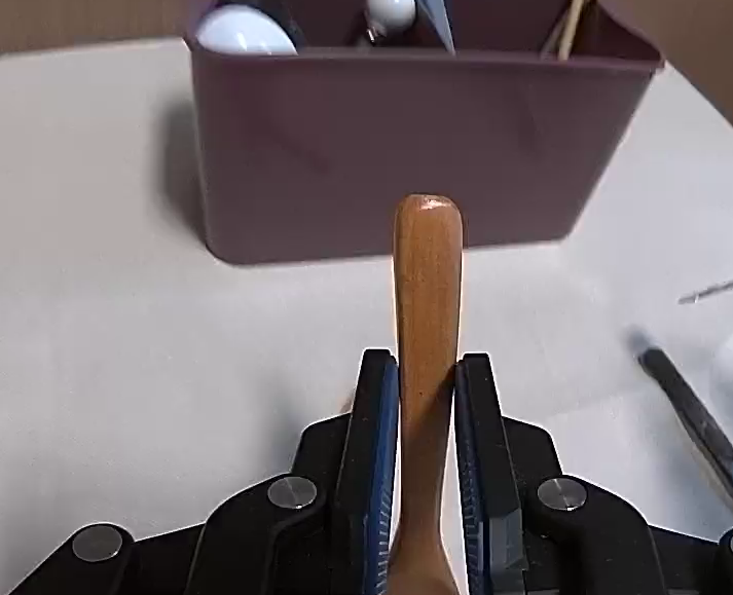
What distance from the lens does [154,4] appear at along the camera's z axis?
34.4 centimetres

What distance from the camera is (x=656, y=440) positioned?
0.23 m

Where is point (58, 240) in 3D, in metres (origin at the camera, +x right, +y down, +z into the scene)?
(-0.137, -0.021, 0.257)

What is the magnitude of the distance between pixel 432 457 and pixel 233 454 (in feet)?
0.36

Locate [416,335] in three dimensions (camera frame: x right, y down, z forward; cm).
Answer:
(0.9, 0.7, 11.5)

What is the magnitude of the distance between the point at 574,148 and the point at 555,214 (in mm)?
40

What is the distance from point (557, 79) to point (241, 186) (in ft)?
0.41

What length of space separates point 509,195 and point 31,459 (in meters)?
0.22

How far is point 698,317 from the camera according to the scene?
28.1 cm

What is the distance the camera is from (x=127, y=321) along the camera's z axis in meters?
0.24

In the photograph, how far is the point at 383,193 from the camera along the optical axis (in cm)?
24.7

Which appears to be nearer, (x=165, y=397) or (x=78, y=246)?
(x=165, y=397)

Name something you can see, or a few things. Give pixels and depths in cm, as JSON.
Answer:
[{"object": "wooden spoon", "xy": [426, 332], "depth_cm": 11.5}]

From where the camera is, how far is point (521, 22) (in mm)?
273

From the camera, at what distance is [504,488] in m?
0.08

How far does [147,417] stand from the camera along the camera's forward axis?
0.22 meters

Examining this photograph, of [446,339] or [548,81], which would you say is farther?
[548,81]

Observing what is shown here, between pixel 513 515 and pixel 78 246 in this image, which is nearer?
pixel 513 515
